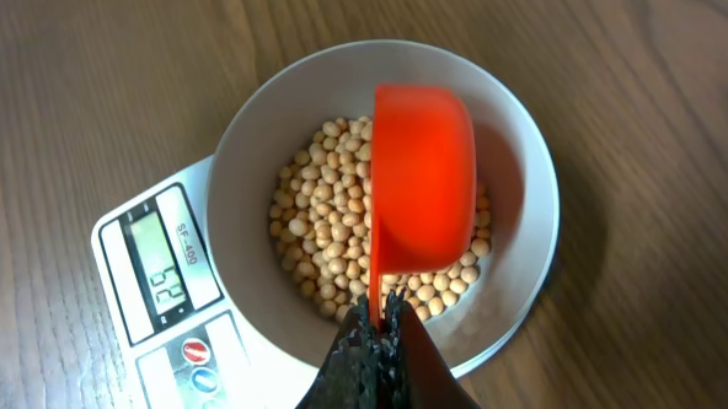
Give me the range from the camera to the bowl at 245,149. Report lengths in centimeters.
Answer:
15
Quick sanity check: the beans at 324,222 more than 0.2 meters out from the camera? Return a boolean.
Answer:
False
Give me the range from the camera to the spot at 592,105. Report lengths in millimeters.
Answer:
222
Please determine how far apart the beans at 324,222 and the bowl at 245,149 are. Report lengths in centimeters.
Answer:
4
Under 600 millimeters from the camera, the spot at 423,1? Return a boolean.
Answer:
True
